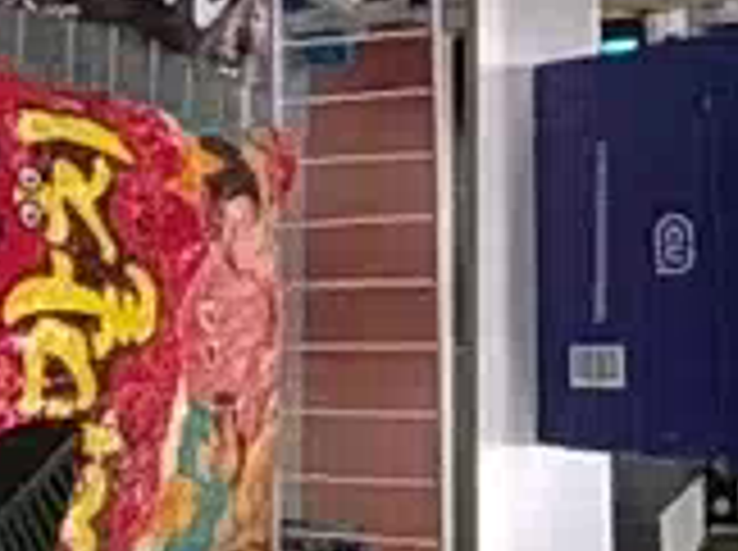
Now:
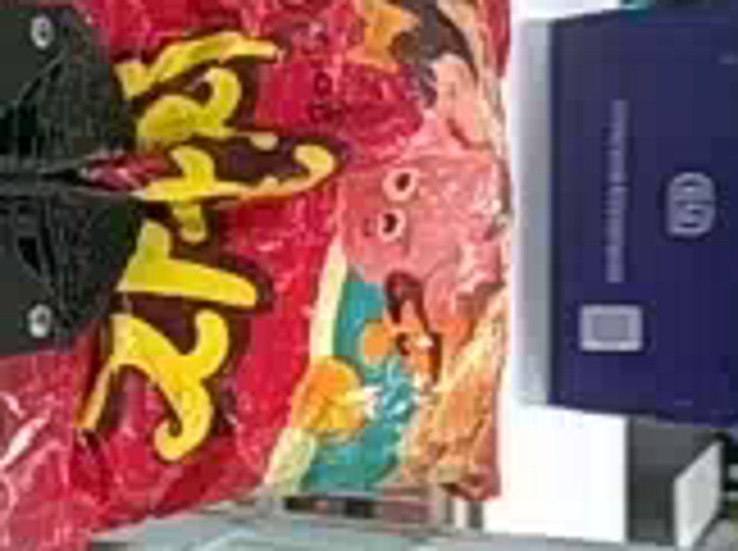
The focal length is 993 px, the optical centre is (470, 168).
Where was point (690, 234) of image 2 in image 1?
[673, 274]
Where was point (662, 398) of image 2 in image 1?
[646, 434]
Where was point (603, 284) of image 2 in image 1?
[589, 323]
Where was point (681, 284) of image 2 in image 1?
[664, 323]
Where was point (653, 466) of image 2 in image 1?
[640, 502]
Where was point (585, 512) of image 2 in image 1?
[574, 548]
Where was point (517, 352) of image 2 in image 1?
[506, 392]
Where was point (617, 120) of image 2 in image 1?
[600, 161]
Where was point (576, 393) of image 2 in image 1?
[563, 431]
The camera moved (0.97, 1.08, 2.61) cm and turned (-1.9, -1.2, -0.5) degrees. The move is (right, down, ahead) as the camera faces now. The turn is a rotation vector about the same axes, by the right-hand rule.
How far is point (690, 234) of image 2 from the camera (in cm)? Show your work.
Same point in image 1: (673, 274)
Lens distortion: small
Corrected for the turn = (673, 274) rotated by (1.9, 1.2, 0.5) degrees = (693, 243)
Disparity in y = 243 - 234 = 9 px, too small to triangulate
Depth by eye ≈ 115.7 cm
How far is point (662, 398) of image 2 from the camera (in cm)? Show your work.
Same point in image 1: (646, 434)
Lens distortion: small
Corrected for the turn = (646, 434) rotated by (1.9, 1.2, 0.5) degrees = (664, 402)
Disparity in y = 402 - 398 = 4 px, too small to triangulate
Depth by eye ≈ 113.8 cm
